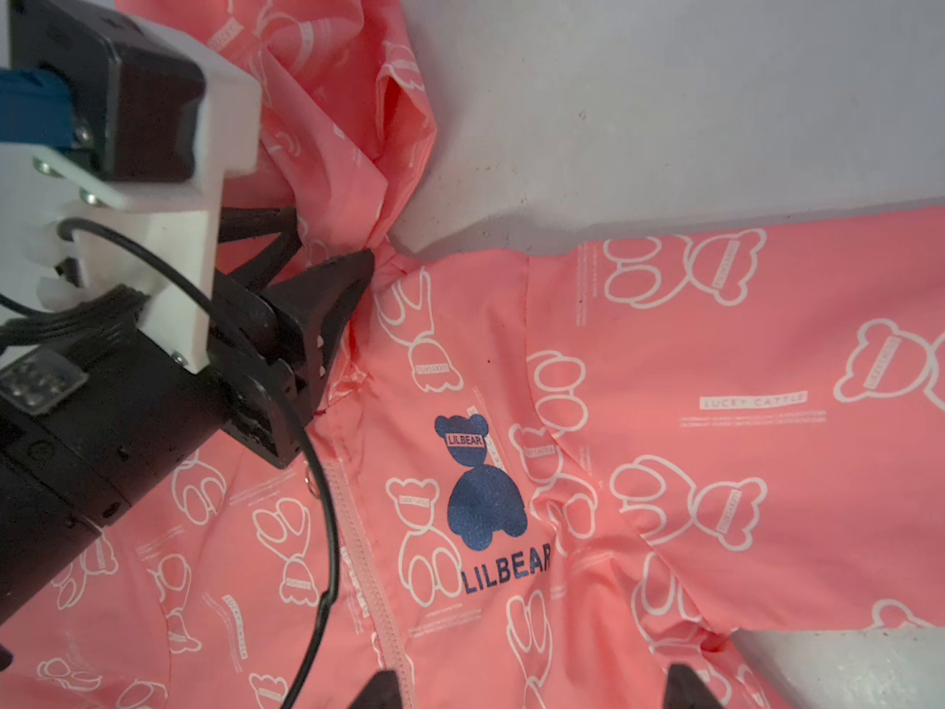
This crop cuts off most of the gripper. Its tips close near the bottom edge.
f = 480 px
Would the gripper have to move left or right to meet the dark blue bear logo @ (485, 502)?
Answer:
Left
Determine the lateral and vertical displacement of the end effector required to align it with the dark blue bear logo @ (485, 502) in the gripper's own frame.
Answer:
Left by 0.024 m and down by 0.057 m
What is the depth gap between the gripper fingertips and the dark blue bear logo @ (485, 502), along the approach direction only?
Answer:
0.142 m
